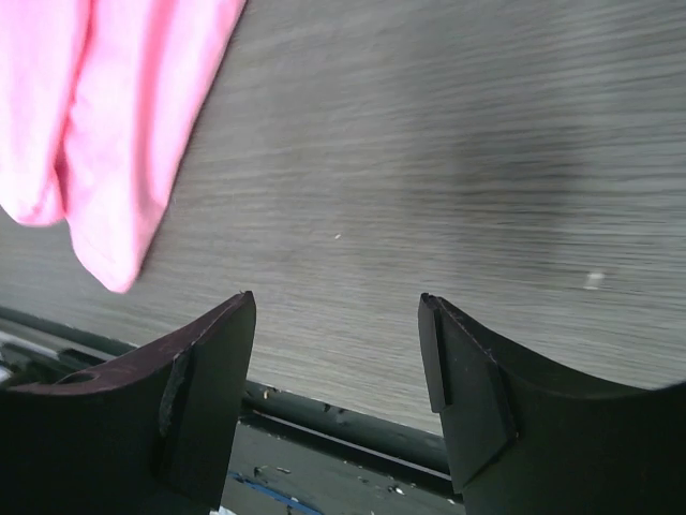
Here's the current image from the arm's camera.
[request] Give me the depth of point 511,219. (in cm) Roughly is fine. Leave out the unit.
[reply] 16
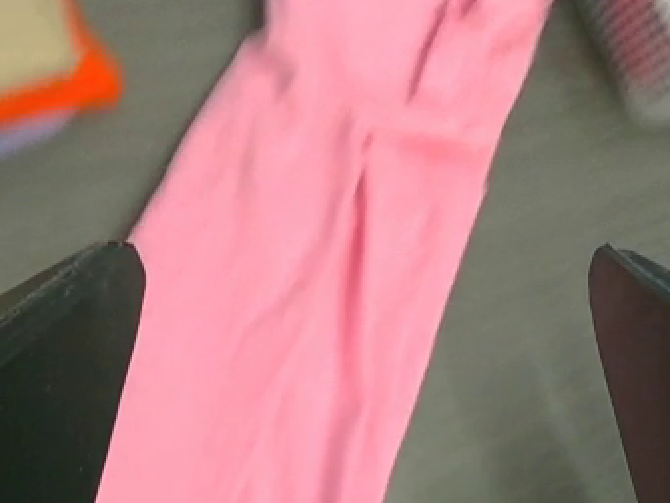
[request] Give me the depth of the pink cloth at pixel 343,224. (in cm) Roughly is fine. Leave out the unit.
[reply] 49
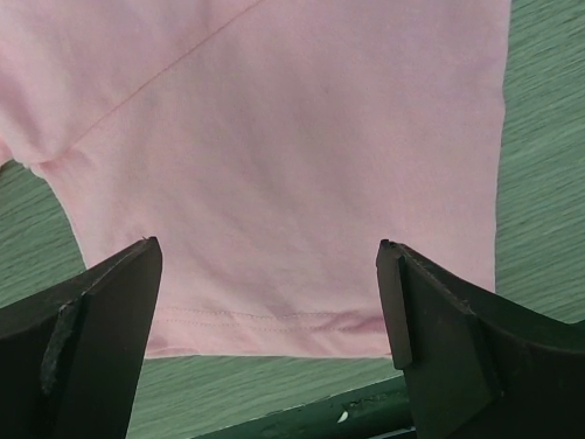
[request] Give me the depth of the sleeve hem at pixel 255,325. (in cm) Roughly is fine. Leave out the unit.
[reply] 22
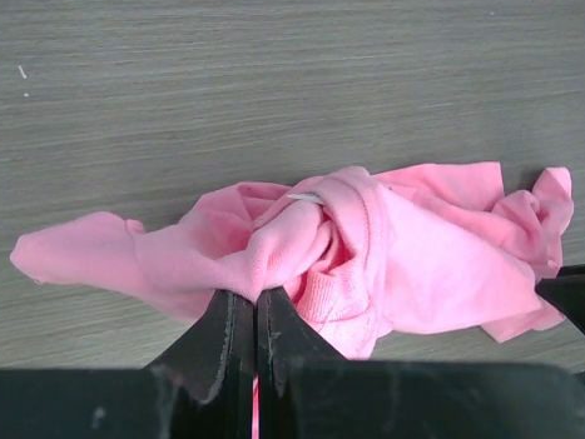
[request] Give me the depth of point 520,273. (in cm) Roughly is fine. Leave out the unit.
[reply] 40
